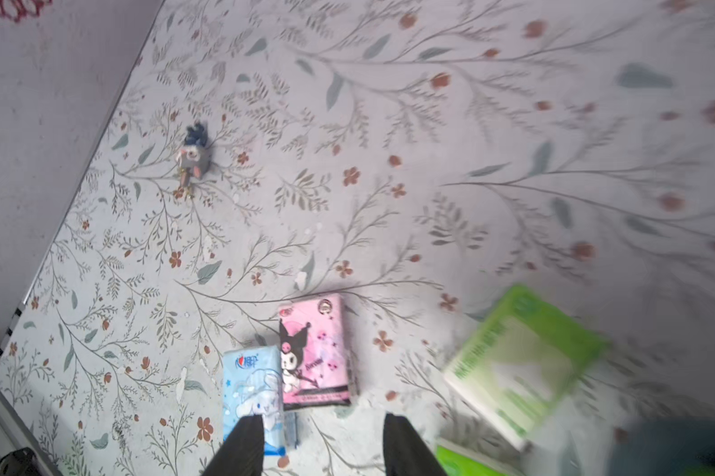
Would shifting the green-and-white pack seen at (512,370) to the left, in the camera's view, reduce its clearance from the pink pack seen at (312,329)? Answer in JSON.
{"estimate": "yes"}
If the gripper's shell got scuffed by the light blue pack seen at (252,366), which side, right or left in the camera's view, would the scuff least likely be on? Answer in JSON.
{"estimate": "right"}
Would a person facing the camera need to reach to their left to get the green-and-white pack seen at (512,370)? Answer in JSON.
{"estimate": "yes"}
